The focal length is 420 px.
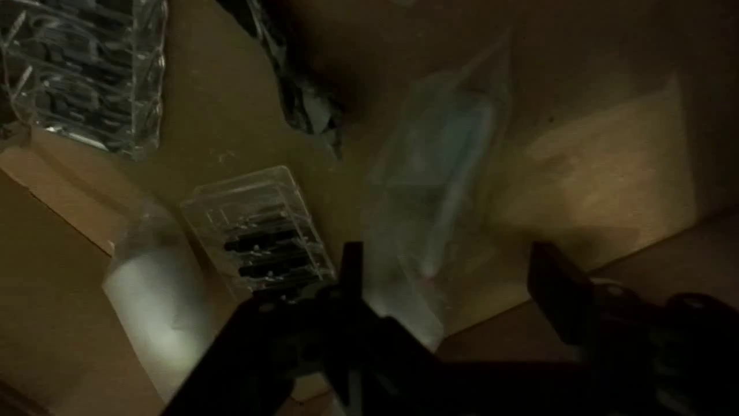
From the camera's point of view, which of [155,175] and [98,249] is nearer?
[155,175]

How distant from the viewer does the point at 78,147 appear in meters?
0.178

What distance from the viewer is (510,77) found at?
13.9 cm

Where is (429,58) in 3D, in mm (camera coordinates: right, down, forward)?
(19, -50, 141)

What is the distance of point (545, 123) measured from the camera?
0.474 feet

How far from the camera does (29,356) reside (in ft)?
0.542

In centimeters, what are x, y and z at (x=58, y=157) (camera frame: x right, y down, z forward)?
(-13.5, -2.3, 18.3)

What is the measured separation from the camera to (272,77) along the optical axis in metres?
0.152

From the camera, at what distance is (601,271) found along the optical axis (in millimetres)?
168

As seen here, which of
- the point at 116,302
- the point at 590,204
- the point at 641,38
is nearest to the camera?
the point at 641,38

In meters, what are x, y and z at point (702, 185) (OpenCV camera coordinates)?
(0.113, -0.008, 0.145)

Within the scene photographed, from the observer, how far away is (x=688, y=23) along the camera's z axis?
0.124 meters

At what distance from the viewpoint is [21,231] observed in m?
0.186

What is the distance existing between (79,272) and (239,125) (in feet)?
0.359

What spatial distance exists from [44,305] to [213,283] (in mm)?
67

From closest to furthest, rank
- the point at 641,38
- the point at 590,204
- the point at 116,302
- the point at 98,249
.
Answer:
the point at 641,38
the point at 590,204
the point at 116,302
the point at 98,249

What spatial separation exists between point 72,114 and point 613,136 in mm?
193

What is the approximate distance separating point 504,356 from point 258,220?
120mm

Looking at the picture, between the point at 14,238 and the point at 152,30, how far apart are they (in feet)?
0.377

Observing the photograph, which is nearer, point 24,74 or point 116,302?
point 24,74

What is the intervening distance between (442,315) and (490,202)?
5.7 cm

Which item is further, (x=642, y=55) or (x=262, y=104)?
(x=262, y=104)

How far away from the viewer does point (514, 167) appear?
0.505 feet
